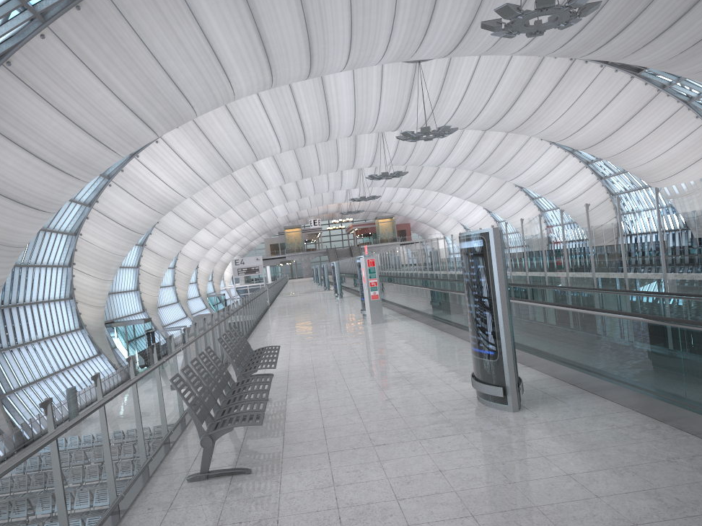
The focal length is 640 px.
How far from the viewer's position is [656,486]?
13.7 feet

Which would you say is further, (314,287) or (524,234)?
(314,287)

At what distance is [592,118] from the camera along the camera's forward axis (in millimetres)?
47197

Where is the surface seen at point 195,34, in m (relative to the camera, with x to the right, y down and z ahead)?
(-6.14, -9.03, 25.41)

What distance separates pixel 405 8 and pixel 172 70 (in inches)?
402

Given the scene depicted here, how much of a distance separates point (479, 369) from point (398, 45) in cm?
2663

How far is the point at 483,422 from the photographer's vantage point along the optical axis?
620 centimetres

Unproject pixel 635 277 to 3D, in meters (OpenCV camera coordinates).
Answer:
(3.94, 0.20, 8.83)

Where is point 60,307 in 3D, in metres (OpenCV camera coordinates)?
(-19.16, 2.93, 42.20)

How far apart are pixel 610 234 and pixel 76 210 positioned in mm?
37791

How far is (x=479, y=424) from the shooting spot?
6.14 m

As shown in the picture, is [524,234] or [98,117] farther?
[98,117]

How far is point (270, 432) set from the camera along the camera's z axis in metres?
6.74

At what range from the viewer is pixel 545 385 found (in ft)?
24.7

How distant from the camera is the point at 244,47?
2710 centimetres

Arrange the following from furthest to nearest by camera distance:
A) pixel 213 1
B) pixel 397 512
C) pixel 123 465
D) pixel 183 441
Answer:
pixel 213 1
pixel 183 441
pixel 123 465
pixel 397 512

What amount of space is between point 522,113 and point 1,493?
48.4 m

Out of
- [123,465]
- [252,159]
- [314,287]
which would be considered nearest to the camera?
[123,465]

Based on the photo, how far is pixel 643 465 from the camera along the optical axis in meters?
4.59

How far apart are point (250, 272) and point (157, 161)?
580 inches

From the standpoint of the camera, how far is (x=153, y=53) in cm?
2532

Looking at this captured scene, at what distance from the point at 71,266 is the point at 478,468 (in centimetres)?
4373

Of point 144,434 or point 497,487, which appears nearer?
point 497,487
